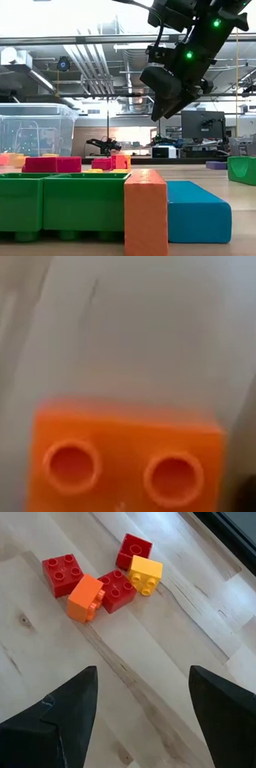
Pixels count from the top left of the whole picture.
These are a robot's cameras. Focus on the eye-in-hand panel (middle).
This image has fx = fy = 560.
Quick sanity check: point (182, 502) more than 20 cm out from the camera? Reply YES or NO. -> NO
